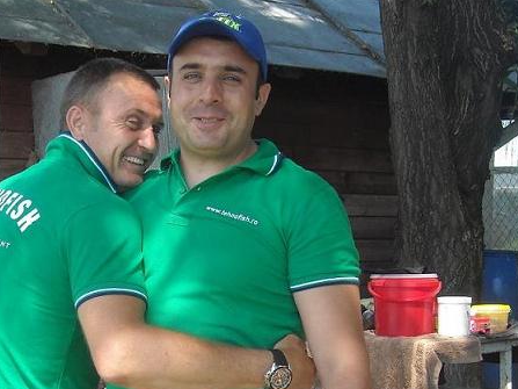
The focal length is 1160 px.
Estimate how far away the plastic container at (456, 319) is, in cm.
452.6
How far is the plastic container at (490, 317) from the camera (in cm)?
473.6
